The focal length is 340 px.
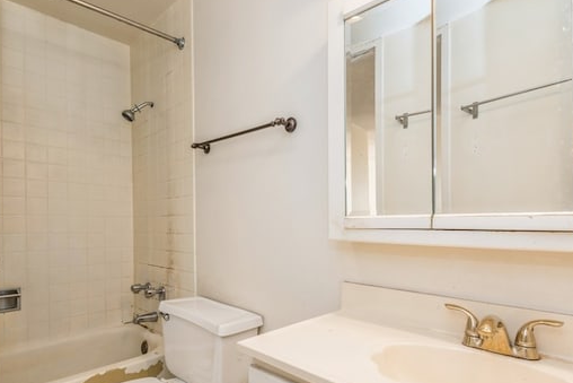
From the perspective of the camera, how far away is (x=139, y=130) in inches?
91.8

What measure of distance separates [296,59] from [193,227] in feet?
3.24

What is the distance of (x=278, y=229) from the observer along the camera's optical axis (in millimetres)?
1361

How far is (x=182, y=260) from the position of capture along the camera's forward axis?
186 cm

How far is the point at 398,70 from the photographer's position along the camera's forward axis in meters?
1.08

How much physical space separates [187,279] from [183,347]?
0.46m

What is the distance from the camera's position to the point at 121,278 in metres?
2.29

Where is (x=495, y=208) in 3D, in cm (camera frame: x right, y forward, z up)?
(51, 86, -4)

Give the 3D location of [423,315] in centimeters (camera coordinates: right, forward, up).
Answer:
(37, 94, -34)

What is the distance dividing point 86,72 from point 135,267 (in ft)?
4.37

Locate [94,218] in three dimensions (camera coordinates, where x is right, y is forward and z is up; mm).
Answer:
(-1275, 2211, -181)

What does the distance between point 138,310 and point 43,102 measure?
1.45m

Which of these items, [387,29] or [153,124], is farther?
[153,124]

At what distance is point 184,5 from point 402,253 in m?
1.77

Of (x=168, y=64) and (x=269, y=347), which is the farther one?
(x=168, y=64)

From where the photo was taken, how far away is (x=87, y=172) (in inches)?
86.9

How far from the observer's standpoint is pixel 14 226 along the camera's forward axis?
1.90m

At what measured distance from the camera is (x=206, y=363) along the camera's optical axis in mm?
1295

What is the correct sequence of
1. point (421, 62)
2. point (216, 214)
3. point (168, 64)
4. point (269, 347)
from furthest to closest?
1. point (168, 64)
2. point (216, 214)
3. point (421, 62)
4. point (269, 347)

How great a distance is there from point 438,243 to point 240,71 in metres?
1.13

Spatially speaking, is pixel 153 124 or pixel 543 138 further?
pixel 153 124

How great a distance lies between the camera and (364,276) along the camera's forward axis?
1.08 metres

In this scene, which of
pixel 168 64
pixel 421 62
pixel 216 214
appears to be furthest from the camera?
pixel 168 64
